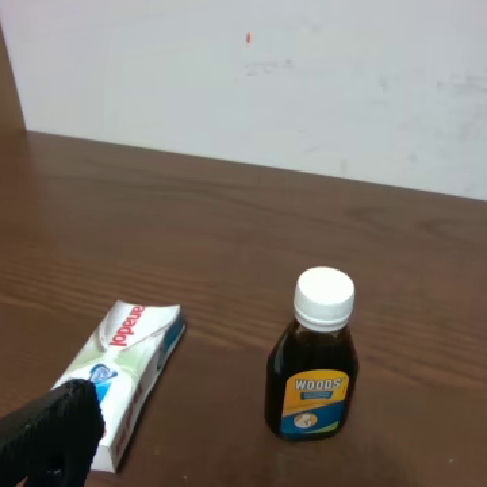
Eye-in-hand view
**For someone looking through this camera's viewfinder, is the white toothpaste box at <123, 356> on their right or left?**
Left.

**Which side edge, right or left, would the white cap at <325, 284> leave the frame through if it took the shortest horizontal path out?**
Right.

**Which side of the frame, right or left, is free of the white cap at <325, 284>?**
Left.

